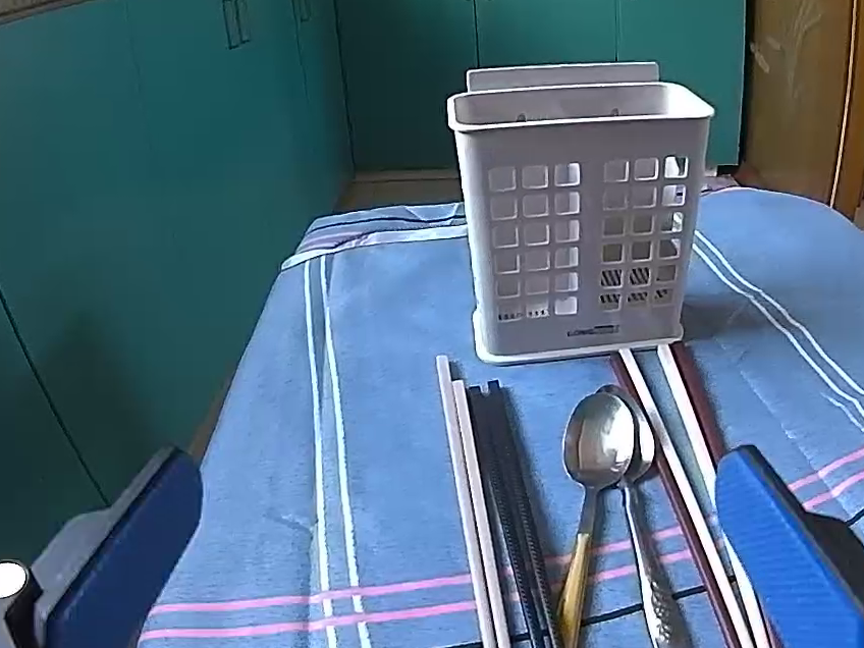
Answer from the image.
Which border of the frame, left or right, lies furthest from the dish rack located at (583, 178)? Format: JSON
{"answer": "left"}
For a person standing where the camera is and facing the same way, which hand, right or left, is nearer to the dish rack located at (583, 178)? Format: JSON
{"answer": "right"}
